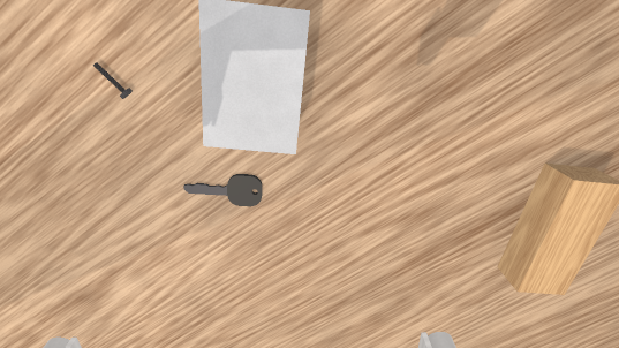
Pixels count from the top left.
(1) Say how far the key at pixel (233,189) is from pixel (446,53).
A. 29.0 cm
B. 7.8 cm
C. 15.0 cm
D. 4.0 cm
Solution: C
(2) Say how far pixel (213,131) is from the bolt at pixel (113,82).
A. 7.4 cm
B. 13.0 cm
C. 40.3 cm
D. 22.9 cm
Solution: A
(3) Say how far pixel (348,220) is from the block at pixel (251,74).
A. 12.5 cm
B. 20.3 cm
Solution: A
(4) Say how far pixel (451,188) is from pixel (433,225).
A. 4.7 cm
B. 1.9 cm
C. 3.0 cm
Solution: C
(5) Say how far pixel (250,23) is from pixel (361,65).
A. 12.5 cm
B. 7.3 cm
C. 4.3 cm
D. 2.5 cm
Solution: B
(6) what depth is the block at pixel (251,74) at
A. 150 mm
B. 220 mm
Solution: A
